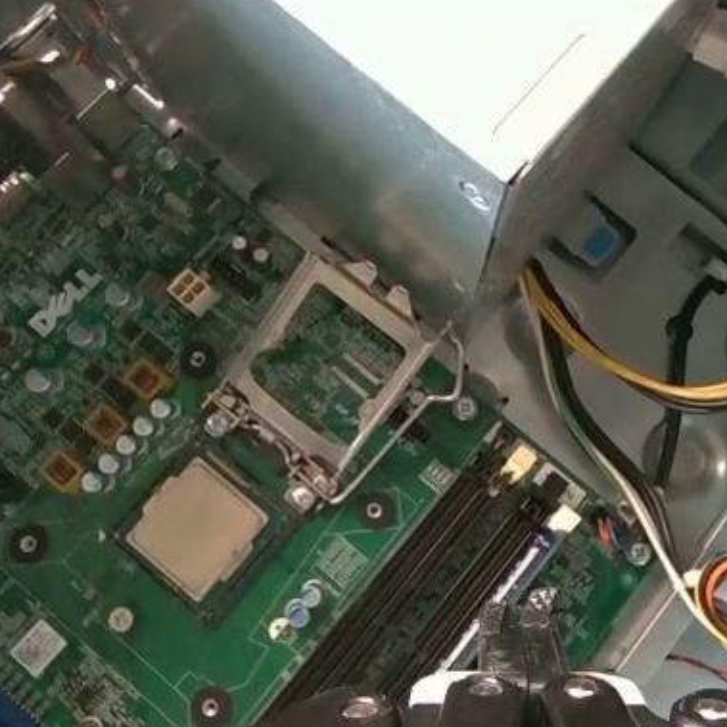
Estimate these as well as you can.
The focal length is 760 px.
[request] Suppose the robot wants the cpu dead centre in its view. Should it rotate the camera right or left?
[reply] left
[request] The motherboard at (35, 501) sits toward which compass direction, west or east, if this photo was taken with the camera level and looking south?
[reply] east
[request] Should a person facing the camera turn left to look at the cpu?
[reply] no
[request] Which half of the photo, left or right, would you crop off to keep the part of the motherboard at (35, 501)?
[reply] right
